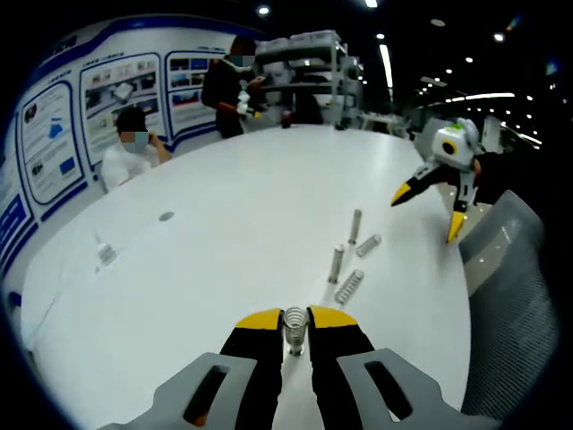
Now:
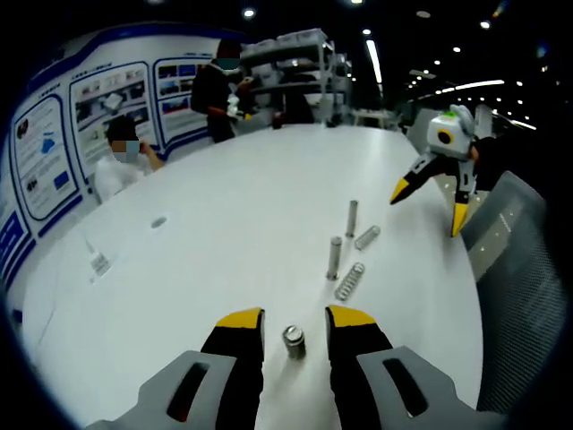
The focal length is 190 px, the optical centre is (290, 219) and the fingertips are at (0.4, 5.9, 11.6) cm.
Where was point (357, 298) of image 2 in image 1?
[354, 302]
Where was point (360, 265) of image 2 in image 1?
[360, 272]
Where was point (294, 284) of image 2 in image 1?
[297, 286]
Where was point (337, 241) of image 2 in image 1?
[341, 248]
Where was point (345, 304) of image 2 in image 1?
[341, 307]
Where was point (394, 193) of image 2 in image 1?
[395, 196]
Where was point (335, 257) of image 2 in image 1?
[337, 263]
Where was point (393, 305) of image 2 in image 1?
[387, 313]
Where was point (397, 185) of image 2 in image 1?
[399, 189]
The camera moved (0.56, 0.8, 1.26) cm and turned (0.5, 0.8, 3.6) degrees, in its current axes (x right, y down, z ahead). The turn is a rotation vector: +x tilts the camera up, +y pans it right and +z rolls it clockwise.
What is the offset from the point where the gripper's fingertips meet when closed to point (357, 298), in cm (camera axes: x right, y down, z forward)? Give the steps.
Same point in image 1: (354, 302)
Lens distortion: too large to triangulate
Estimated depth ≈ 19.2 cm
Right of the camera ≈ 7.6 cm
Down from the camera ≈ 8.9 cm
From the fingertips = (right, down, depth) - fingertips = (7.6, 8.9, 19.2) - (0.4, 5.9, 11.6) = (7.2, 3.0, 7.6) cm
Would closing now pinch that exact spot? no
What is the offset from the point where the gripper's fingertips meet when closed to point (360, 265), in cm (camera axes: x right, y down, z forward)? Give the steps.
Same point in image 1: (360, 272)
Lens distortion: small
With the camera's turn undone = (360, 272) rotated by (-0.5, -0.8, -3.6) degrees = (360, 269)
Shift in y = 269 - 265 = 4 px, too small to triangulate
Estimated depth ≈ 22.3 cm
Right of the camera ≈ 8.8 cm
Down from the camera ≈ 5.8 cm
From the fingertips = (right, down, depth) - fingertips = (8.8, 5.8, 22.3) - (0.4, 5.9, 11.6) = (8.4, -0.1, 10.7) cm
Would closing now pinch that exact spot? no
